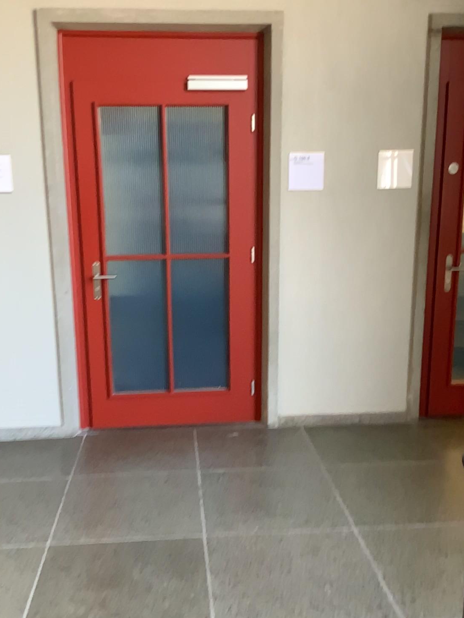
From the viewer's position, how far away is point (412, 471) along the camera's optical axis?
12.0ft

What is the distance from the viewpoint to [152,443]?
4081mm

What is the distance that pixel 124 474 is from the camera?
11.9ft

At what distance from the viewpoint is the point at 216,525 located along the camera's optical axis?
3.08 m

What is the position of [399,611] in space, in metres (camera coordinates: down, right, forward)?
(1.12, 0.62, 2.46)

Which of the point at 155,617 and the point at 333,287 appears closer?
the point at 155,617

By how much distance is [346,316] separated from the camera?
4.26 m

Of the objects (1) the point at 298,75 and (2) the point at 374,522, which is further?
(1) the point at 298,75

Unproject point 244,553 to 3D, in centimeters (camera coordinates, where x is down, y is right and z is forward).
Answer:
(104, 5, 284)

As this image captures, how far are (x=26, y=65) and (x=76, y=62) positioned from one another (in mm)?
284

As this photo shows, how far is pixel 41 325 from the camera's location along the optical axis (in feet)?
13.3

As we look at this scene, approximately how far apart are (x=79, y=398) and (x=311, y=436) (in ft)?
4.82

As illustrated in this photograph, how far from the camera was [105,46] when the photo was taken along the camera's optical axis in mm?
3886

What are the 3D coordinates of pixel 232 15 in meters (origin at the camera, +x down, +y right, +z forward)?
(-1.65, 0.00, 3.83)

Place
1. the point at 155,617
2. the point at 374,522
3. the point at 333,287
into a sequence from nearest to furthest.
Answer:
1. the point at 155,617
2. the point at 374,522
3. the point at 333,287

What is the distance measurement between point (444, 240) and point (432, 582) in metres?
2.31

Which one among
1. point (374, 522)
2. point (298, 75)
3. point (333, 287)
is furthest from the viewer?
point (333, 287)

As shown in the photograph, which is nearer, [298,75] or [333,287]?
[298,75]

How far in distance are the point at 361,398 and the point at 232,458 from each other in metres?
1.04

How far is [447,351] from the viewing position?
4498 millimetres

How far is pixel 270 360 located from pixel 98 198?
4.73ft

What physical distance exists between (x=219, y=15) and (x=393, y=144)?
4.13 ft

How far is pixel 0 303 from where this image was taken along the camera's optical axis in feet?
13.2
